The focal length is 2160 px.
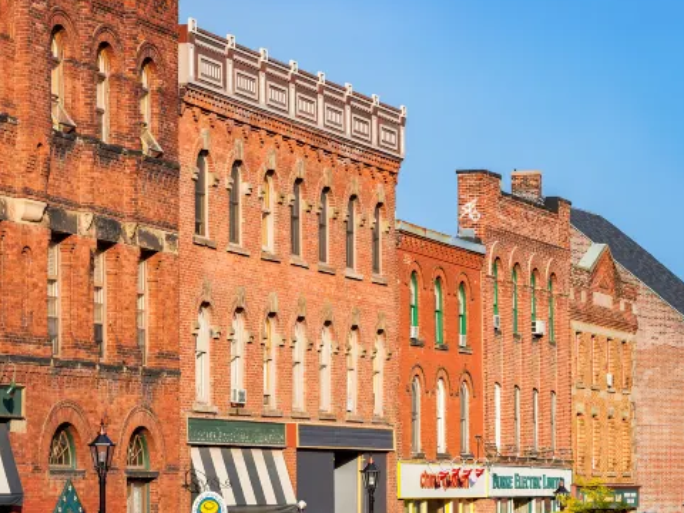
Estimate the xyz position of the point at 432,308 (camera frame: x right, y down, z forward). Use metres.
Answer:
(2.53, 1.46, 60.39)

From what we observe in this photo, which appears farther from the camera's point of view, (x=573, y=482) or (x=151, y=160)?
(x=573, y=482)

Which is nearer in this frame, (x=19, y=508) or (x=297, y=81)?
(x=19, y=508)

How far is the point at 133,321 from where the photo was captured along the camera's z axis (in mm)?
44504

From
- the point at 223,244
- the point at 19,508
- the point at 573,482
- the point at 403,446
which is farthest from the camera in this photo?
the point at 573,482

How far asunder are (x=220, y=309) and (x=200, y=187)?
2829 millimetres

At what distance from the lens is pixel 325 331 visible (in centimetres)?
5421

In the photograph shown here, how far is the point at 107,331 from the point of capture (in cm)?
4385

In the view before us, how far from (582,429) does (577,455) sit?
96 centimetres

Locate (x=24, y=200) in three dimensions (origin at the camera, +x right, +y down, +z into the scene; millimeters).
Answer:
(-5869, -1042, 40006)

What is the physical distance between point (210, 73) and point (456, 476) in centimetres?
1851

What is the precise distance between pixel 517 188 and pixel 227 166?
87.8 ft

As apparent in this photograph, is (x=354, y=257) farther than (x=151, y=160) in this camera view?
Yes

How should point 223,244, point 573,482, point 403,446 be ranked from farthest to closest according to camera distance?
point 573,482 > point 403,446 > point 223,244

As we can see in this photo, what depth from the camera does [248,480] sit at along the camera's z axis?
49.4 m

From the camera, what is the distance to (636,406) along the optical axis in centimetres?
7948

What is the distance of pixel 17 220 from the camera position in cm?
4007

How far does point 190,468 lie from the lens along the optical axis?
46766 mm

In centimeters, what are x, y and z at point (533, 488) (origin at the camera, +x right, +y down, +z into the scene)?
(605, 731, 6811)

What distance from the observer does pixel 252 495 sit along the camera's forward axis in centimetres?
4938

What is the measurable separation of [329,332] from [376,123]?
21.8ft

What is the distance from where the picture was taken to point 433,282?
60.6 m

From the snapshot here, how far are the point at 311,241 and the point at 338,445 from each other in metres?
5.25
